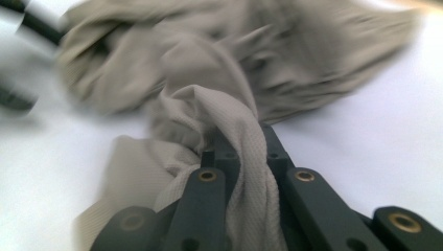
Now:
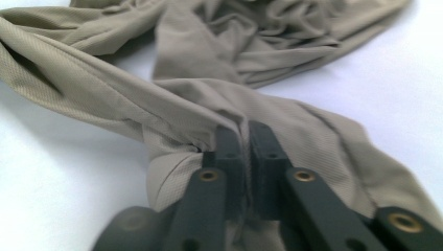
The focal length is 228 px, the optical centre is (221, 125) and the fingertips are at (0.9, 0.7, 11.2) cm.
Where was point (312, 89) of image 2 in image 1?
[319, 127]
